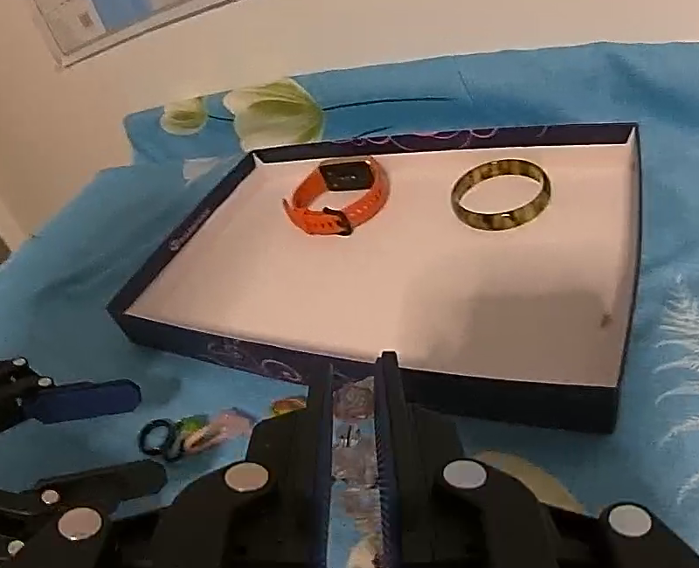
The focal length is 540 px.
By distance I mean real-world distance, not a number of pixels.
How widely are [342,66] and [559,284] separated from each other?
0.312m

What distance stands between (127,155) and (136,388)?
0.600 m

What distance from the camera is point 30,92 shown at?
77.3cm

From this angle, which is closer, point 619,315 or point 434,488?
point 434,488

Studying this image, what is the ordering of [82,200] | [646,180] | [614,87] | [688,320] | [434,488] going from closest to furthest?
[434,488] → [688,320] → [646,180] → [614,87] → [82,200]

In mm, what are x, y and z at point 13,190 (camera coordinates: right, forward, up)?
(-832, 1123, 215)

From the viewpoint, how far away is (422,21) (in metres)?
0.395

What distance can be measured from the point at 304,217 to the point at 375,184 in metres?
0.051

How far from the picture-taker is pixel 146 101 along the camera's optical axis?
2.087 ft

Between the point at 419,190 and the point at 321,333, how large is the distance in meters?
0.125

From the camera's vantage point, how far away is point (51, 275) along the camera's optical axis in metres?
0.458

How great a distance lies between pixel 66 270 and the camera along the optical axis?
455 mm

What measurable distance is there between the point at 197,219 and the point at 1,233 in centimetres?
122.6

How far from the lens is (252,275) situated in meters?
0.347

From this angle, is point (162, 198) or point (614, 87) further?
point (162, 198)

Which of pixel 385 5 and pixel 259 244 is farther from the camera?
pixel 385 5

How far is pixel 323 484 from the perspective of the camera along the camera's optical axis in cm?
8.2

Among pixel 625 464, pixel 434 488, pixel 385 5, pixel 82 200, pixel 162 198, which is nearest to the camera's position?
pixel 434 488

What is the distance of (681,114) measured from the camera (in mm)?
309

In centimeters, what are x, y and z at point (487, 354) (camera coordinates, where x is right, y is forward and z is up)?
(6.3, 23.8, -3.3)

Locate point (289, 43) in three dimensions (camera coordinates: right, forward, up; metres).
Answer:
(-0.058, 0.472, 0.229)

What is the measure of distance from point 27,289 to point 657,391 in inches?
20.20

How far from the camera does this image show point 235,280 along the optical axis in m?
0.348
